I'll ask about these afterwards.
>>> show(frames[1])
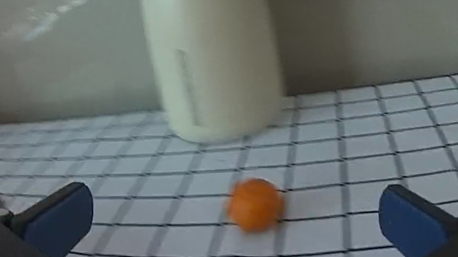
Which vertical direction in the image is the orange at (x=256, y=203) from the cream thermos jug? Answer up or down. down
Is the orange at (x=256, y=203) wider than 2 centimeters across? yes
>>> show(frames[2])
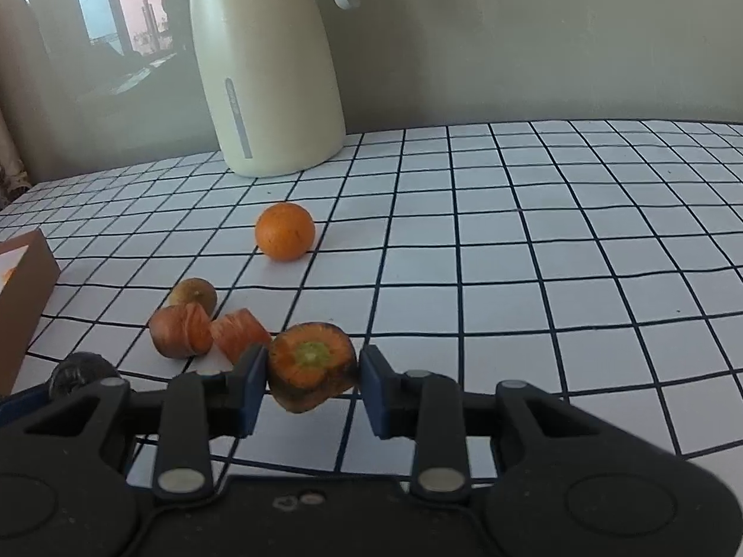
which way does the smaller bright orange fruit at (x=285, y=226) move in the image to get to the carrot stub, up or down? down
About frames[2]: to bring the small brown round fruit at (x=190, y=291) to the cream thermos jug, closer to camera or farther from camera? farther
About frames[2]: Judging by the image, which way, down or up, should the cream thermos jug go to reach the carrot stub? down
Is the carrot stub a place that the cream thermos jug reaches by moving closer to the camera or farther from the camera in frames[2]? closer
